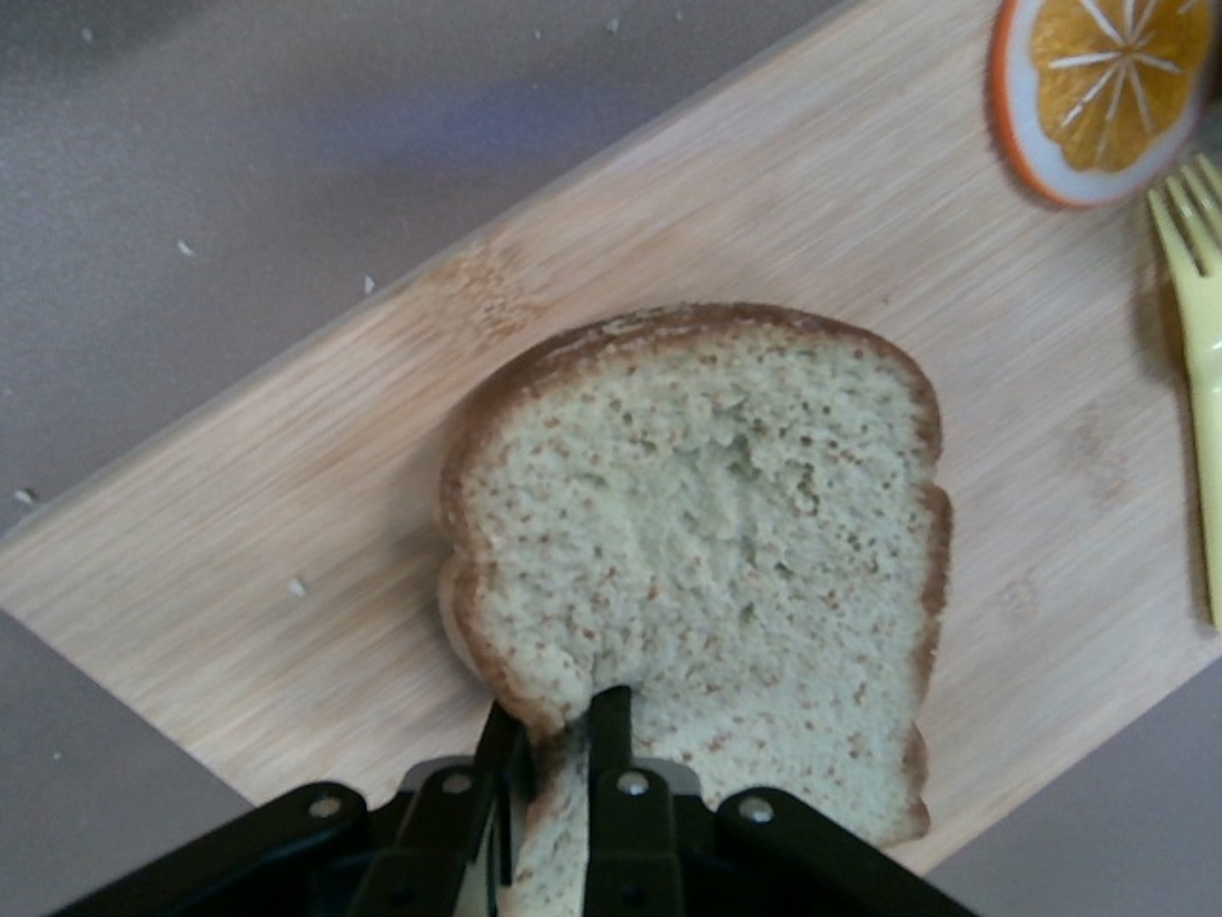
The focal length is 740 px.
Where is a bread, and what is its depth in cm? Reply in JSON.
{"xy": [694, 507], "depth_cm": 13.8}
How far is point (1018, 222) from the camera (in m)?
0.16
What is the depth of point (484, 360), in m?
0.14
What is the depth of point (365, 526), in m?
0.14
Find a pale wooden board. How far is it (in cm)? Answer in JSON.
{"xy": [837, 182], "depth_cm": 14.4}
